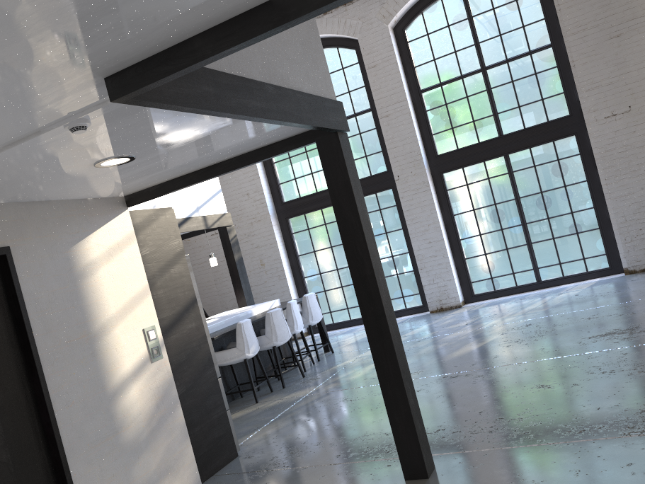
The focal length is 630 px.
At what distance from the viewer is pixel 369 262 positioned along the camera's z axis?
3.83 meters

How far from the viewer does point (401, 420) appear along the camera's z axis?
151 inches

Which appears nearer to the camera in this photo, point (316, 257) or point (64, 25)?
point (64, 25)

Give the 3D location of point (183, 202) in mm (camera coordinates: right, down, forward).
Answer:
(-1912, -538, 8642)

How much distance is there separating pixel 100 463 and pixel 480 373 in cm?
348

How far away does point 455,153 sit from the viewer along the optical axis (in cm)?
1023

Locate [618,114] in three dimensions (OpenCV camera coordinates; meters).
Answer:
(4.24, -1.83, 8.95)

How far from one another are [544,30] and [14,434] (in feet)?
29.4

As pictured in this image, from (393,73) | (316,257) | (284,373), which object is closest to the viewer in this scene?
(284,373)

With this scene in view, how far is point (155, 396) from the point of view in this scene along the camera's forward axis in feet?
14.9

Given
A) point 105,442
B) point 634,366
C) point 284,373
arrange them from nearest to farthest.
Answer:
point 105,442, point 634,366, point 284,373

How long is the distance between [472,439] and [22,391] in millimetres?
2886

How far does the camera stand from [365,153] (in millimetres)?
10937

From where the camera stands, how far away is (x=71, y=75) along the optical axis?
2.05 m

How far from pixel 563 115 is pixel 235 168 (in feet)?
22.7

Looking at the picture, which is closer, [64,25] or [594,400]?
[64,25]

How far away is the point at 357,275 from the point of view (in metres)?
3.87

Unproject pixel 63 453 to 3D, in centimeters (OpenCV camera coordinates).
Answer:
(-154, 126, 373)

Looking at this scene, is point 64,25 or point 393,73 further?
point 393,73

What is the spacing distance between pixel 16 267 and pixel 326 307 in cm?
810

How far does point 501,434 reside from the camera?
4.22m

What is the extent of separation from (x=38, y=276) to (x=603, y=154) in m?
7.95

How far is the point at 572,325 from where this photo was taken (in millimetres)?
6858
